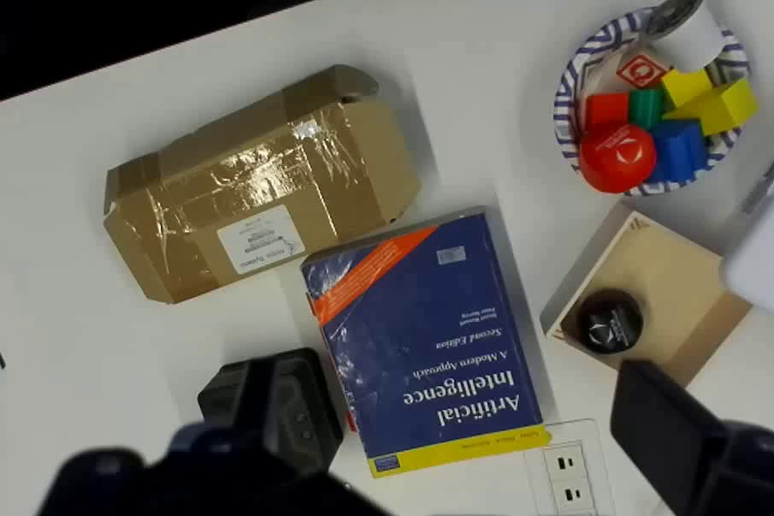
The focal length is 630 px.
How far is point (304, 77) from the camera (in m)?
0.601
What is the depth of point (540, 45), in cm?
55.2
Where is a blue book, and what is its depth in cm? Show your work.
Pixel: (425, 334)
Endpoints: (395, 230), (457, 440)
Size in pixels = √((457 - 395)² + (440 - 230)²) = 219 px
Physical size ≈ 21.9 cm
Depth = focal length · physical size / size in pixels = 630 · 21.9 / 219 = 63.0 cm
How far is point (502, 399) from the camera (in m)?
0.608
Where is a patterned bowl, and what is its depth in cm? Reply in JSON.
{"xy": [570, 111], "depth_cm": 53.6}
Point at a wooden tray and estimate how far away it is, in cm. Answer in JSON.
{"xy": [671, 290], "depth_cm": 58.9}
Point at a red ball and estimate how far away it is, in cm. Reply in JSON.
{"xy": [618, 157], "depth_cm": 50.1}
